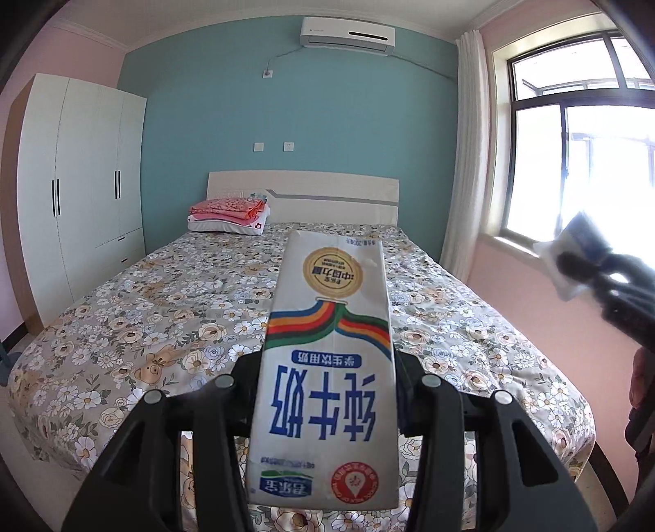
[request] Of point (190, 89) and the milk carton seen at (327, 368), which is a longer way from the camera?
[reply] point (190, 89)
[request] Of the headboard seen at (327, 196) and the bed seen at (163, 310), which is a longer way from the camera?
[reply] the headboard
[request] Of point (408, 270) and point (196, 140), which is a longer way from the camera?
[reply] point (196, 140)
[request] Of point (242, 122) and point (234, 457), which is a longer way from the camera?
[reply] point (242, 122)
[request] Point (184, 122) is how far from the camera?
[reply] ~1.85 m
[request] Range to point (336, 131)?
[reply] ~2.01 m
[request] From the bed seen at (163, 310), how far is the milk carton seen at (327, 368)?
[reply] ~0.88 m
